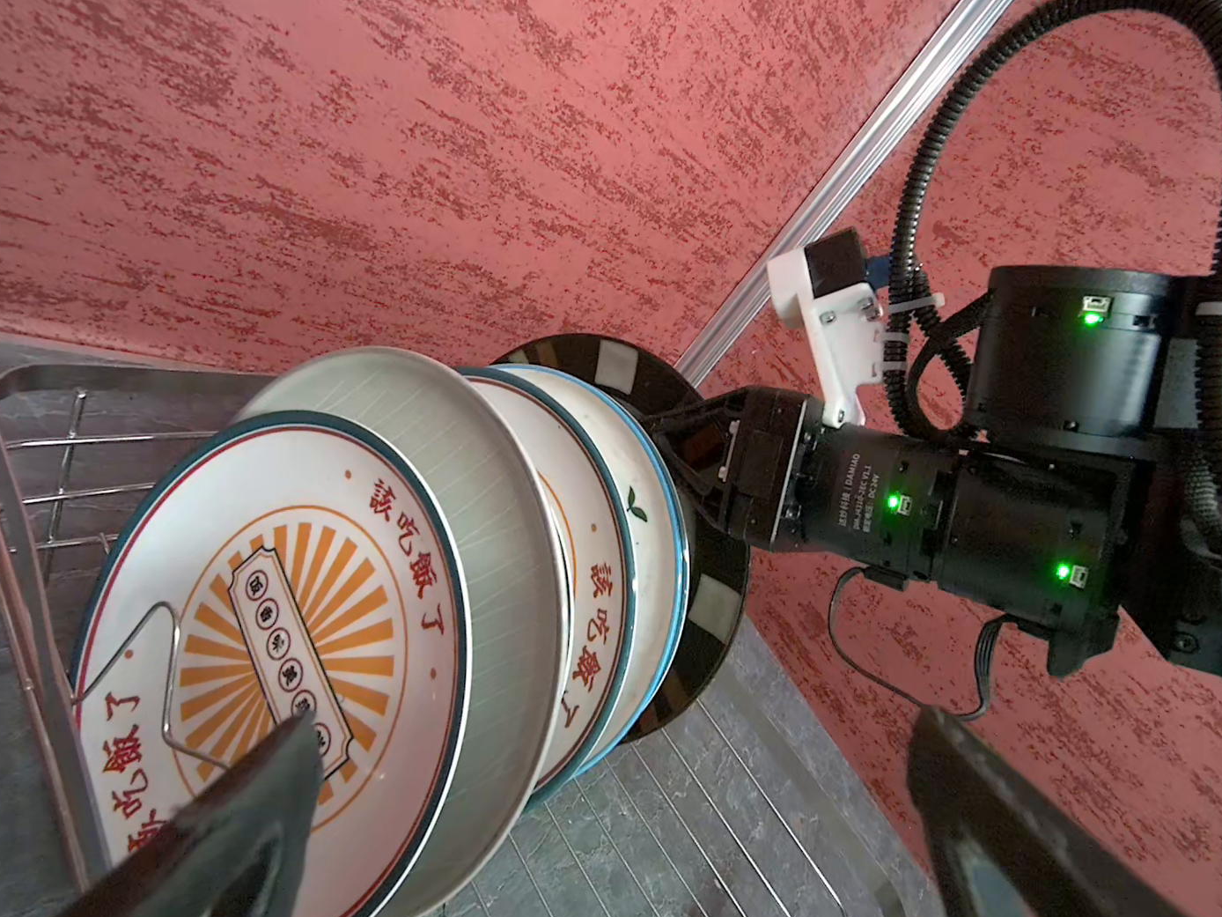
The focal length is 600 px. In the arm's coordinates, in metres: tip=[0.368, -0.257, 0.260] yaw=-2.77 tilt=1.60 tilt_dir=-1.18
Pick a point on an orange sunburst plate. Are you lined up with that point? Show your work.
Orange sunburst plate: pixel (287, 611)
Spot straight below the gripper: below the image
Offset right in the image ≈ -0.054 m
Offset up in the image ≈ 0.118 m
Image right, in the arm's axes = (cos(yaw), sin(yaw)) = (cos(-2.77), sin(-2.77)) = (-0.932, -0.363)
Image up, in the arm's axes = (-sin(yaw), cos(yaw)) = (0.363, -0.932)
Move = offset right × image right + offset up × image up = -0.054 × (-0.932, -0.363) + 0.118 × (0.363, -0.932) = (0.093, -0.090) m
Goal = tip + move = (0.368, -0.257) + (0.093, -0.090) = (0.461, -0.347) m
Distance to move = √(0.093² + (-0.090)²) = 0.129 m
Lined up (within 0.02 m)? 0.129 ≥ 0.02, so no
